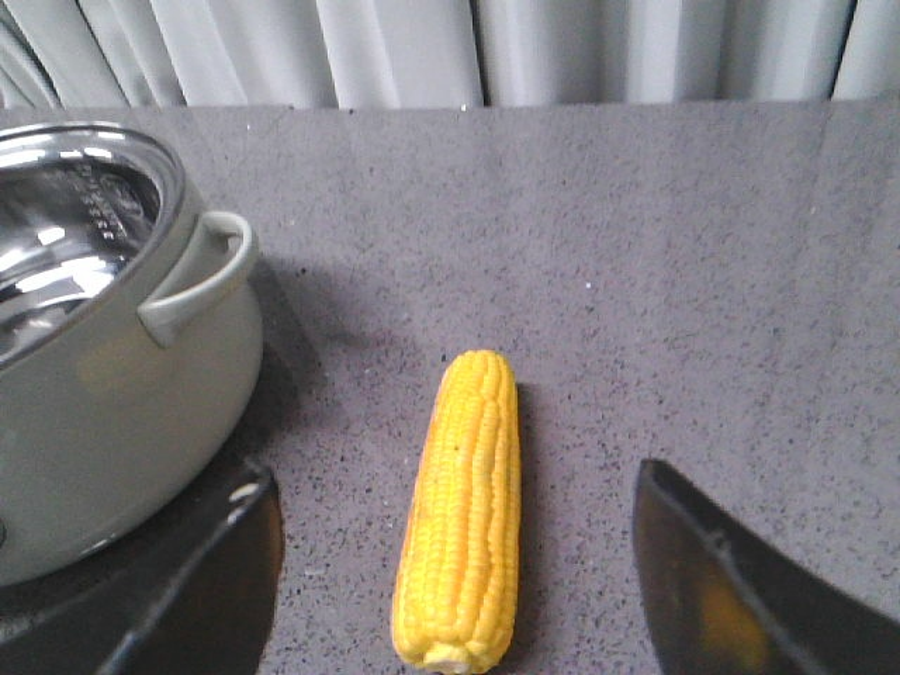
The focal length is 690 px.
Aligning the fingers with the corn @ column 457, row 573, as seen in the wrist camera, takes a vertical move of 113 millimeters down.
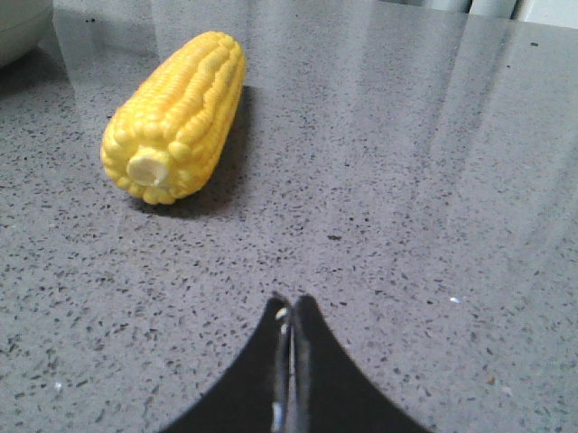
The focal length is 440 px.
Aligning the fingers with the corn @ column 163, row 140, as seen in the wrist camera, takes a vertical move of 33 millimeters up.
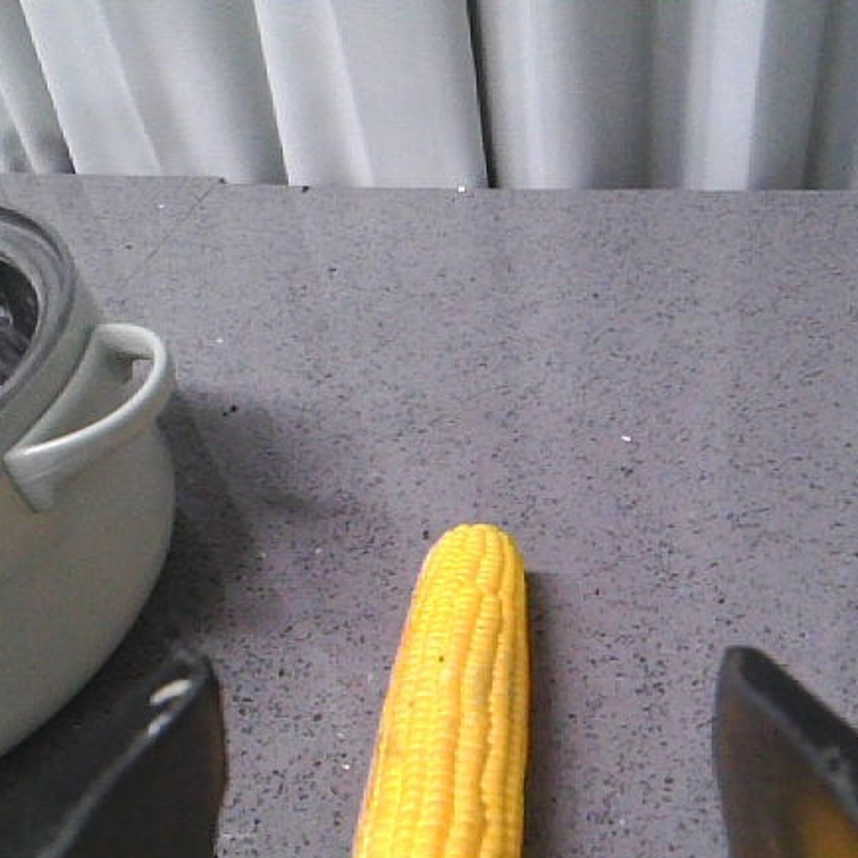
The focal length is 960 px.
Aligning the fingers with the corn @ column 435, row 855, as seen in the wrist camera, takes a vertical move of 126 millimeters down.
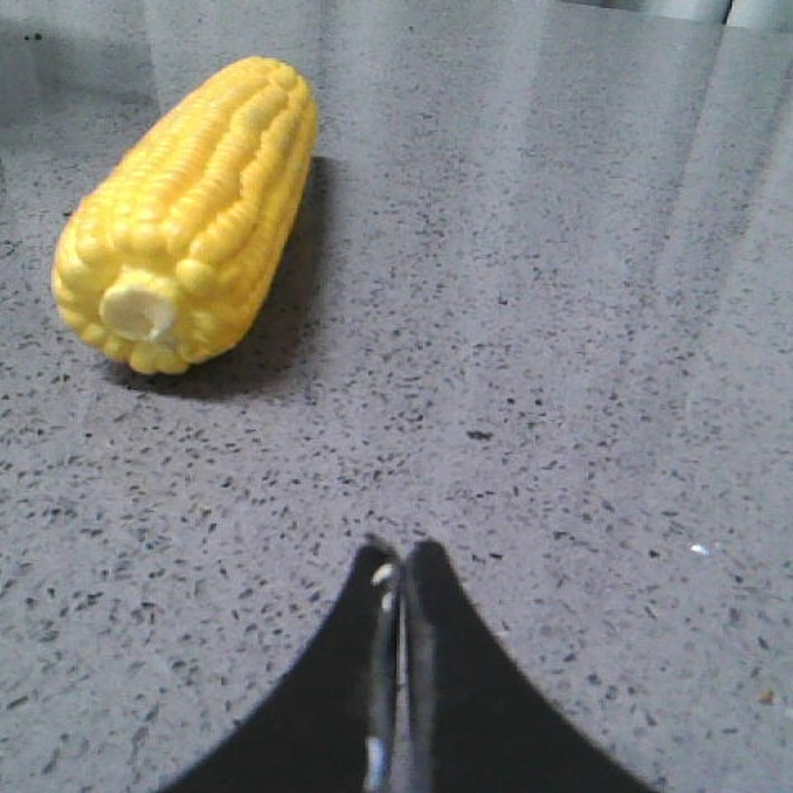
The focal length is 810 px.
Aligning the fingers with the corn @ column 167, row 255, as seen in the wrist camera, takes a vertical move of 33 millimeters up.
